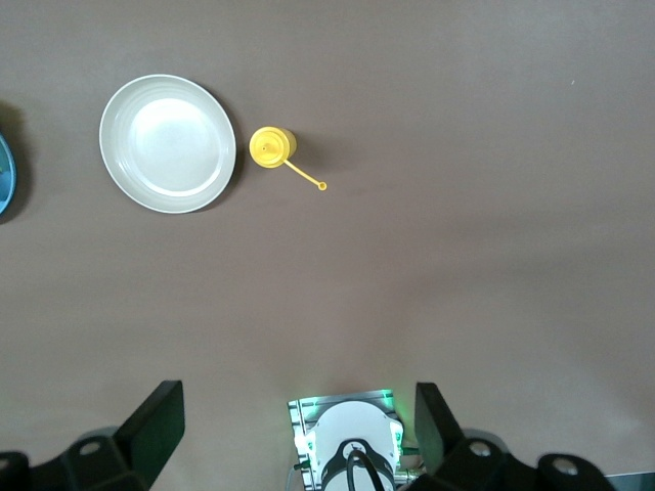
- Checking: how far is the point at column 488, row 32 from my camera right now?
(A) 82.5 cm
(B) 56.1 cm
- B
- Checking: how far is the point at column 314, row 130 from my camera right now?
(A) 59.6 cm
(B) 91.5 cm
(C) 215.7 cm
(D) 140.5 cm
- A
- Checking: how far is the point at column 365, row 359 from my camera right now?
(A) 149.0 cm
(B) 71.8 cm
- B
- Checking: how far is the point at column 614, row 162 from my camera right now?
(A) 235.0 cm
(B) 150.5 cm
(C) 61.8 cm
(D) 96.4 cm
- C
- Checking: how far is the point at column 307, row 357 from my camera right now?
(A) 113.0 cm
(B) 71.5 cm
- B
